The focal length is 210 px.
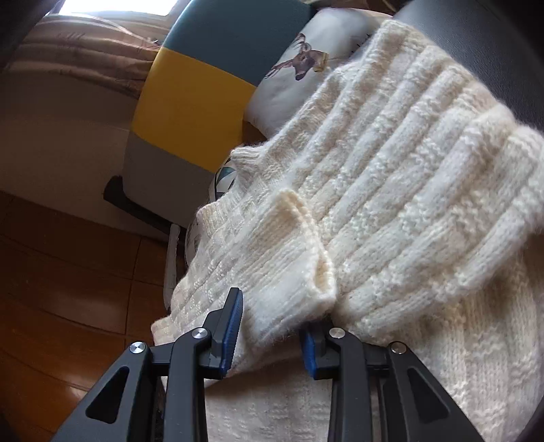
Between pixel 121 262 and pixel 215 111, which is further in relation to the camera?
pixel 121 262

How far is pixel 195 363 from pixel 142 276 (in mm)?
1448

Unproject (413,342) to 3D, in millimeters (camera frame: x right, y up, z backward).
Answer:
(58, -42, -61)

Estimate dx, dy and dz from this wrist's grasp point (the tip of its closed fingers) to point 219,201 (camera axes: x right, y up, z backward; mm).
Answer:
(-62, 81, -130)

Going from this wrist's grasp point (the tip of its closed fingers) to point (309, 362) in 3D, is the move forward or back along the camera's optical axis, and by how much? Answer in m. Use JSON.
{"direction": "back", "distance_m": 0.061}

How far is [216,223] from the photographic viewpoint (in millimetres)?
245

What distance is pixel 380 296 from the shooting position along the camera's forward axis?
2.70 inches

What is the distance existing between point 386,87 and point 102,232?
170.0 centimetres

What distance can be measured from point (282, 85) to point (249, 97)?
213 millimetres

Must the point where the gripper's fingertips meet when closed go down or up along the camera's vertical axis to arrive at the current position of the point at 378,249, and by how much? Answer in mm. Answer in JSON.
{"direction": "up", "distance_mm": 32}

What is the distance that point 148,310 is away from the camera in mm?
1115

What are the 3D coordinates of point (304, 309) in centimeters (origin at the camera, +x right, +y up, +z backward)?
(1.5, -3.0, -8.2)

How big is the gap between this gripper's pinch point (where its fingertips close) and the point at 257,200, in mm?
91

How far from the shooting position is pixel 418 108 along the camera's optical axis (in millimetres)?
60

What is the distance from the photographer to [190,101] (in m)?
0.58

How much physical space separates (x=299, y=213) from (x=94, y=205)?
1570 millimetres

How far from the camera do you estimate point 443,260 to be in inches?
1.93

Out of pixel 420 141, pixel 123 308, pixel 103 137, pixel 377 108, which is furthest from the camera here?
pixel 123 308

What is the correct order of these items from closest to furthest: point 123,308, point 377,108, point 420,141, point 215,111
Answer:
point 420,141 → point 377,108 → point 215,111 → point 123,308

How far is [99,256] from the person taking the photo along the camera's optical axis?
1.08m

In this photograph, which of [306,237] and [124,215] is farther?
[124,215]

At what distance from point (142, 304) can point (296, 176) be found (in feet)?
4.46

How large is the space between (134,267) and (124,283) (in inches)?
5.86

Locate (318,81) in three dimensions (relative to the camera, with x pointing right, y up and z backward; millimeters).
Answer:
(114, 343, -359)

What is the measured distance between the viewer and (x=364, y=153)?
87 millimetres

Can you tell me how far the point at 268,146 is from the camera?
0.18 m

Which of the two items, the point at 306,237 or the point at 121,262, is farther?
the point at 121,262
